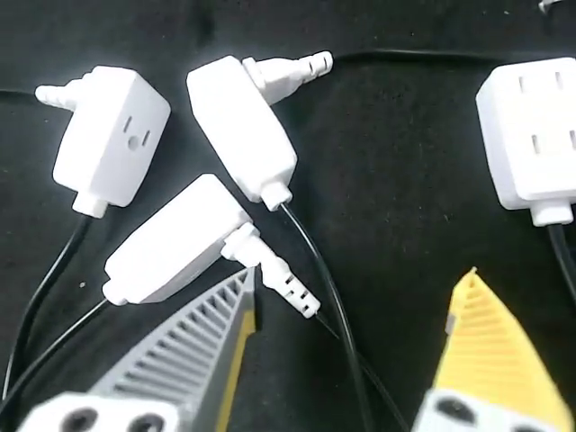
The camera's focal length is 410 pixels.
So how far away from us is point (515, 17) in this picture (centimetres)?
17.0cm
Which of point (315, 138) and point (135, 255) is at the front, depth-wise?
point (135, 255)
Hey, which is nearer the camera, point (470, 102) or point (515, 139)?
point (515, 139)
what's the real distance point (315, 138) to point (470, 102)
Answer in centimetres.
6.2cm
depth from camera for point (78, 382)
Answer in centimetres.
15.4cm
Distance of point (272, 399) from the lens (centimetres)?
14.4cm
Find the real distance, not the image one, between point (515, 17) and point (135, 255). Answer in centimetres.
17.7cm
